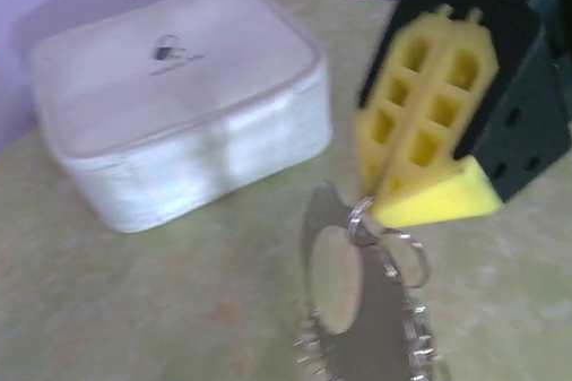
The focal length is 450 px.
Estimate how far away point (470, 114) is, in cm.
12.0
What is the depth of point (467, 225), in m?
0.39
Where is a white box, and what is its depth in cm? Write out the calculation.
Position in the image: (175, 101)
Edges: (50, 149), (324, 57)
Span in pixels = sqrt((324 - 50)^2 + (149 - 57)^2) = 289 px
Actual span: about 25.0 cm
Depth = focal length * actual span / span in pixels = 450 * 25.0 / 289 = 38.9 cm
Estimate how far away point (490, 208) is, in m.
0.14
